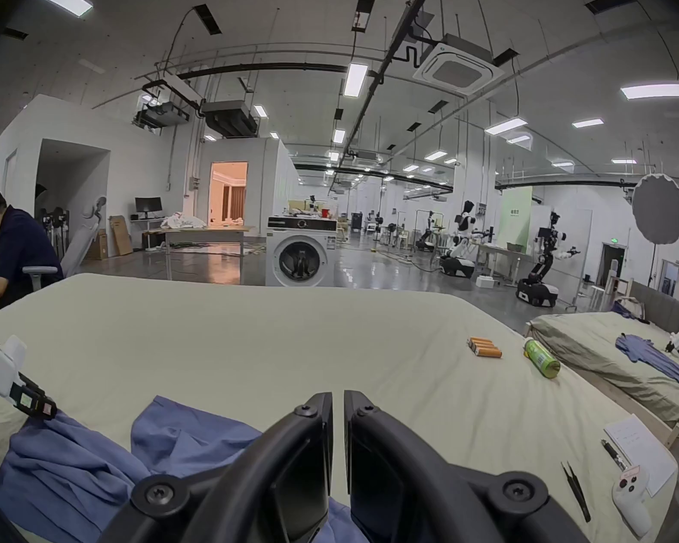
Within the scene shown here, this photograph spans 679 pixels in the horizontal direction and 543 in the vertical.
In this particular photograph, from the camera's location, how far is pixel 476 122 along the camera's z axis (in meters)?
5.66

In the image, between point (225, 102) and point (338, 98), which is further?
point (338, 98)

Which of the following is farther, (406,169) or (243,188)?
(406,169)

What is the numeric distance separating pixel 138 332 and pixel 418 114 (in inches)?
377.06

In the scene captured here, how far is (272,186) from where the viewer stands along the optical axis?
637.4 centimetres

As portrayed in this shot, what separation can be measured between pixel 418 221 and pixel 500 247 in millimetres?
3784

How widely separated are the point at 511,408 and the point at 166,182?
24.522ft

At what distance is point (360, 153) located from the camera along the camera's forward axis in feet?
25.27

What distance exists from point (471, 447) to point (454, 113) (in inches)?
286.38

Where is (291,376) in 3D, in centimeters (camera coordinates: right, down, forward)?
(-9.0, 19.2, 41.7)

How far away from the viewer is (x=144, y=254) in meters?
4.34

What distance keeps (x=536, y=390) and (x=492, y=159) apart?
772.7 centimetres

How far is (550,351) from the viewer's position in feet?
3.22

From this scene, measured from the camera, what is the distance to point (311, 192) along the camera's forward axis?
25.911 ft

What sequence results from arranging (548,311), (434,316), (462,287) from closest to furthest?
1. (434,316)
2. (548,311)
3. (462,287)

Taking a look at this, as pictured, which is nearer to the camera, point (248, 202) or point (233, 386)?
point (233, 386)

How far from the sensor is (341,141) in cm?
717.6

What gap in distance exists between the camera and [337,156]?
7926 mm

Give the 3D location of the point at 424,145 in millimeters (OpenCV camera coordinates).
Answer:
(3007, -4577, 7787)

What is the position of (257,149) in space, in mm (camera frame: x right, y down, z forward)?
(-2290, -3418, 6094)

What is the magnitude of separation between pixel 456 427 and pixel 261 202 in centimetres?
691.8

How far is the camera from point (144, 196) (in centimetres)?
468.0

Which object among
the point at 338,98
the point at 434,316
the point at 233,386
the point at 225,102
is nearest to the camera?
the point at 233,386
